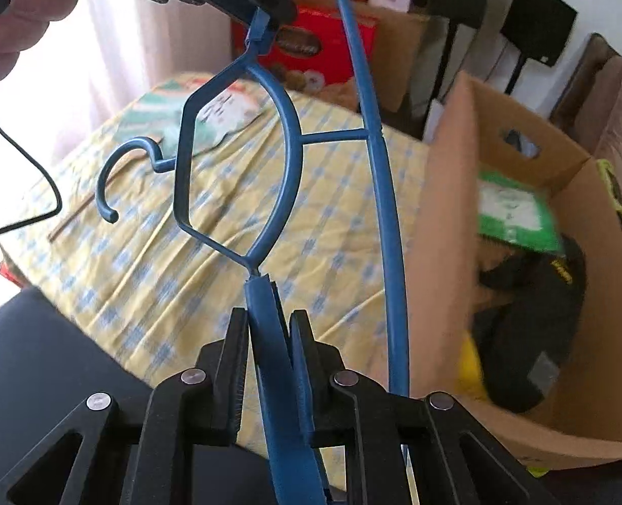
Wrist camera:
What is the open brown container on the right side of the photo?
A cardboard box
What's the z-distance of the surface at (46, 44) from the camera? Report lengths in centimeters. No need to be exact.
approximately 27 centimeters
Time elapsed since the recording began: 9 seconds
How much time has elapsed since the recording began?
The elapsed time is 9 seconds.
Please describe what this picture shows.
A black gripper holds a blue hanger-like object with a hook in front of a table covered by a checked cloth, with an open cardboard box to the right.
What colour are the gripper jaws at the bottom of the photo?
Black
